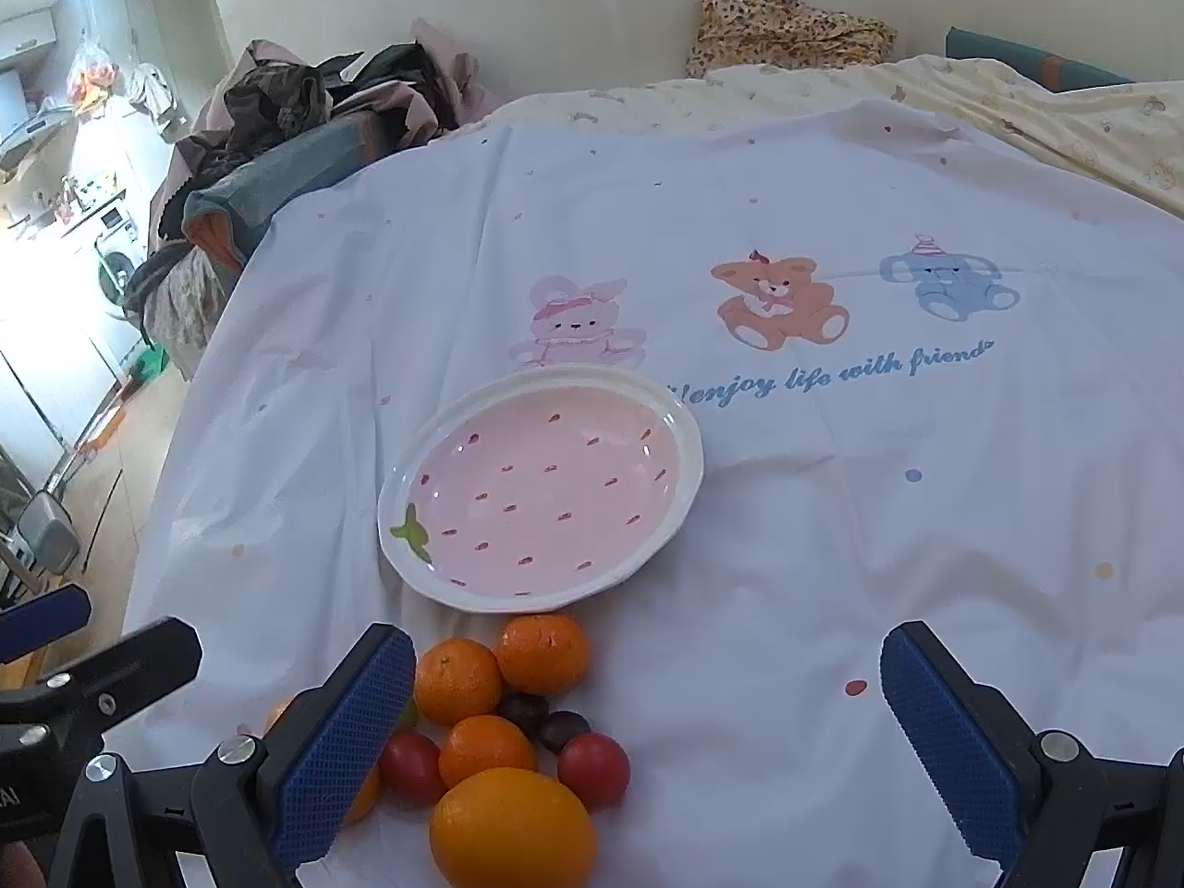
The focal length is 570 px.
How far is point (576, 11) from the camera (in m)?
1.188
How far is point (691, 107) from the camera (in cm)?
92.3
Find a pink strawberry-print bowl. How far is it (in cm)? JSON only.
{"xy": [681, 426], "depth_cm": 34.5}
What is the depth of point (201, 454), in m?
0.383
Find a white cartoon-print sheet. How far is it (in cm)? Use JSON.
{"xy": [857, 371], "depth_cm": 37.6}
